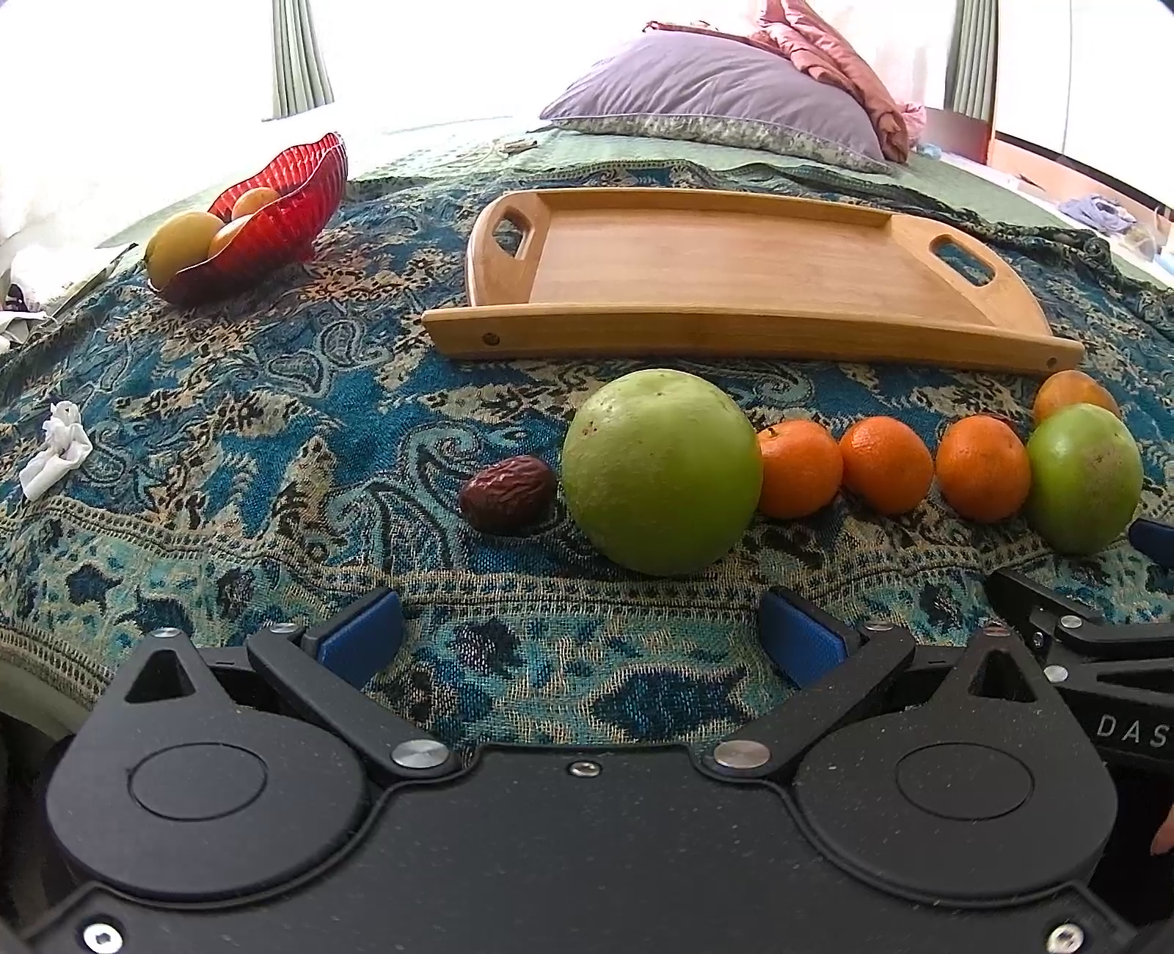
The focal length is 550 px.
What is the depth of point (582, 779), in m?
0.056
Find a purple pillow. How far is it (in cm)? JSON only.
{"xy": [695, 87], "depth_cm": 84.4}
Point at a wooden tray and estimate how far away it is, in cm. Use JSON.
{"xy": [637, 273], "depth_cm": 31.9}
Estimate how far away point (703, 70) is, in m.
0.839
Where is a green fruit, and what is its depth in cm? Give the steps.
Position in the image: (662, 461)
Endpoints: (599, 391), (726, 552)
Size in the image = √((726 - 599)² + (552 - 391)²) = 205 px
Real size ≈ 5.6 cm
Depth = focal length × real size / size in the image = 550 × 5.6 / 205 = 15.0 cm
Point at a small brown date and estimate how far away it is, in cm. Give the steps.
Position in the image: (511, 494)
Endpoints: (493, 464), (524, 527)
Size in the image = √((524 - 493)² + (527 - 464)²) = 70 px
Real size ≈ 2.1 cm
Depth = focal length × real size / size in the image = 550 × 2.1 / 70 = 16.5 cm
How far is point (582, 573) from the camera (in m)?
0.157
